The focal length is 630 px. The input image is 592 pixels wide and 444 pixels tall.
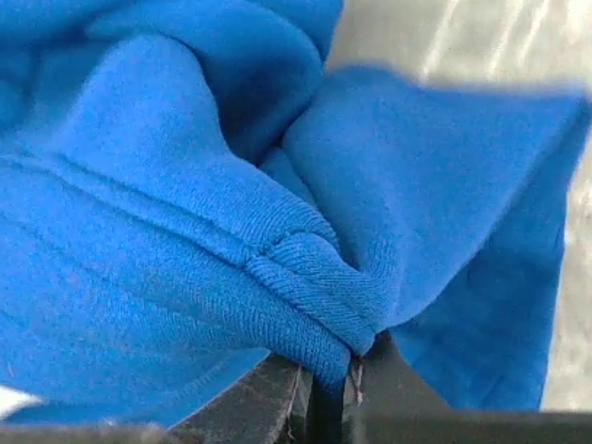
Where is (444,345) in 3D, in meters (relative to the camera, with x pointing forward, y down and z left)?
(0.381, 0.077, -0.092)

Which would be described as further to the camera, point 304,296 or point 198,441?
point 304,296

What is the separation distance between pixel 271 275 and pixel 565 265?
348mm

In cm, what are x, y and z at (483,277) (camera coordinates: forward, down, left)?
(38.9, 3.5, -11.9)

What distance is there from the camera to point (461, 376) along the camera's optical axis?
375 mm

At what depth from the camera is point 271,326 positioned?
0.116m

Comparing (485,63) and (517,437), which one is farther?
(485,63)

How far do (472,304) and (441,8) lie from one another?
0.703ft

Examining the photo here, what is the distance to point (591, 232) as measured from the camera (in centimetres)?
42.0

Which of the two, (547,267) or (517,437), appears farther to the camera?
(547,267)

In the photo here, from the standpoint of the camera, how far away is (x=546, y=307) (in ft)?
1.280

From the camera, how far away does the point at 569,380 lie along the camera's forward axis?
0.394m

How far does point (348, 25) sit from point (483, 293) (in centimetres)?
20.3

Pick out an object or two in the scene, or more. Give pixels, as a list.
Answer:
- jacket [76,214]

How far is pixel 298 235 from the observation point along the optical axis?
0.124 meters

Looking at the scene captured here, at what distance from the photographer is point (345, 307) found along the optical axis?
0.383 feet

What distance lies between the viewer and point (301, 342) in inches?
4.34

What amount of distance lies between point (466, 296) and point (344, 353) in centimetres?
30.0
